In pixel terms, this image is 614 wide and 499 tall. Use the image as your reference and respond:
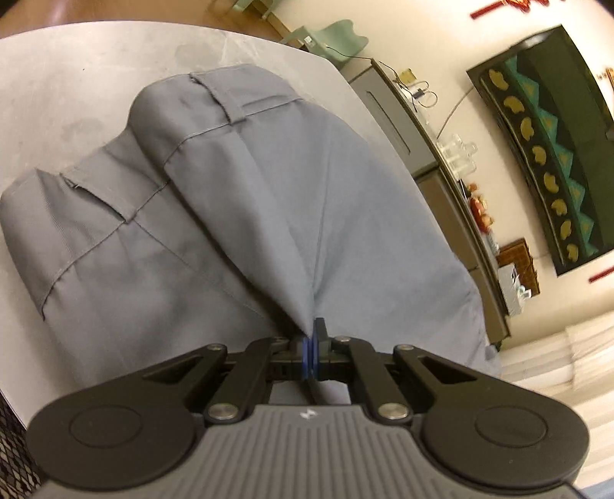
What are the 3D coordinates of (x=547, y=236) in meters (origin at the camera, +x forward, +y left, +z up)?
(1.320, -1.464, 0.155)

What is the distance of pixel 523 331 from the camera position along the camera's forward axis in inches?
68.39

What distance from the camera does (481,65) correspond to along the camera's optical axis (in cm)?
107.0

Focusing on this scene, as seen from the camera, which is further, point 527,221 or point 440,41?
point 527,221

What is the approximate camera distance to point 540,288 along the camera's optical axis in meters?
1.531

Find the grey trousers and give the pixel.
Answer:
(238, 200)

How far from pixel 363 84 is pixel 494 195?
3.318 feet

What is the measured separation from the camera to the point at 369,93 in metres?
1.286

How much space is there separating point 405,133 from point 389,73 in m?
0.444

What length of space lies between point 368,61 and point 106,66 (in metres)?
1.700

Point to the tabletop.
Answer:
(69,73)

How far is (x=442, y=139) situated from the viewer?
1.433 m

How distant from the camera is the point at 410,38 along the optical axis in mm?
1232

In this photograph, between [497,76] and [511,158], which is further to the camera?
[511,158]

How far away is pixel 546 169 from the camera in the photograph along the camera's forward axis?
1.141m

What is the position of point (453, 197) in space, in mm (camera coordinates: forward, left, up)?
(1329, -736, 327)

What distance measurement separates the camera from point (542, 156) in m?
1.124

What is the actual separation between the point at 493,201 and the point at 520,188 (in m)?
0.203
